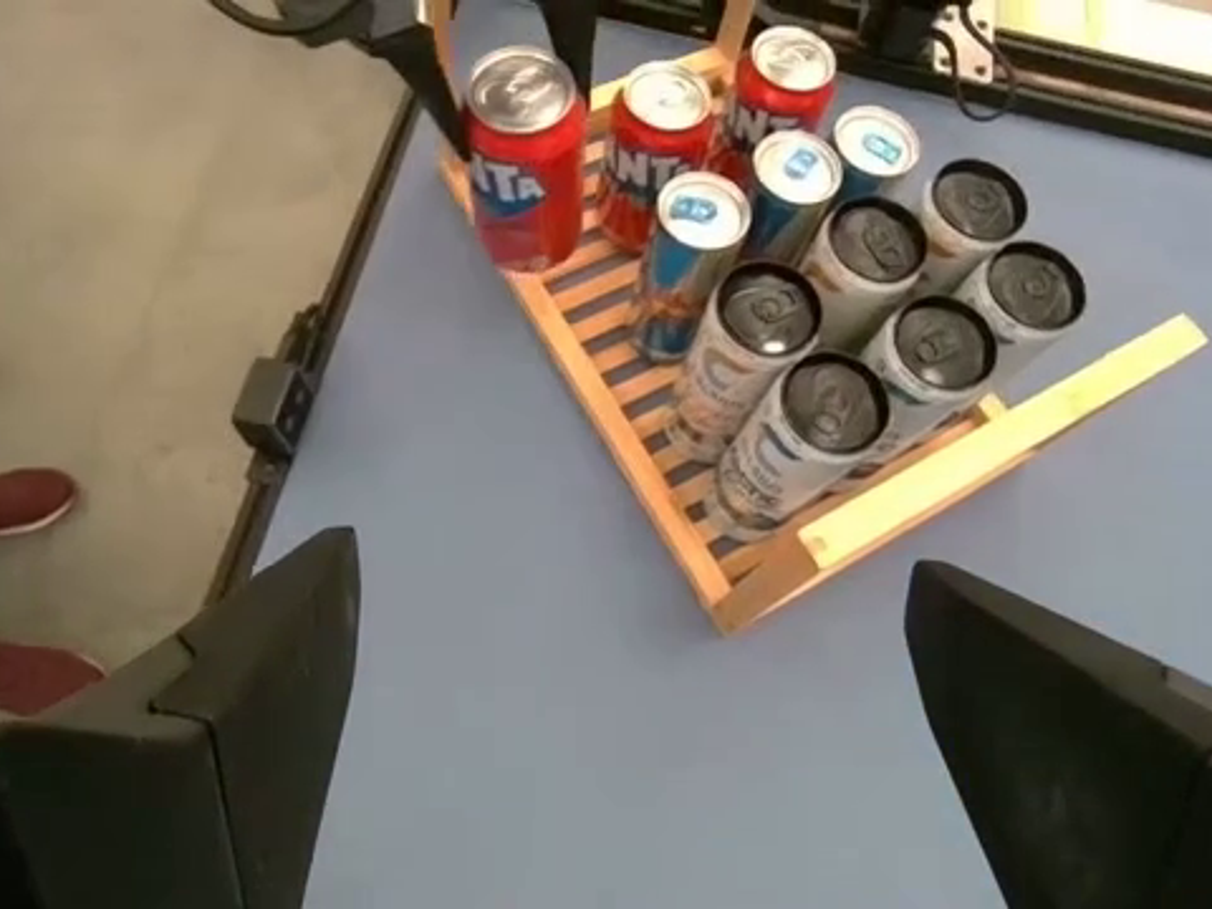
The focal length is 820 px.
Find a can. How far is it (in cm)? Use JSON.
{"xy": [521, 157], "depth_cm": 41.6}
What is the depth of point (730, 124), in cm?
53.4
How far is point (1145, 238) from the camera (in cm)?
65.8
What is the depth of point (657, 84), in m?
0.502
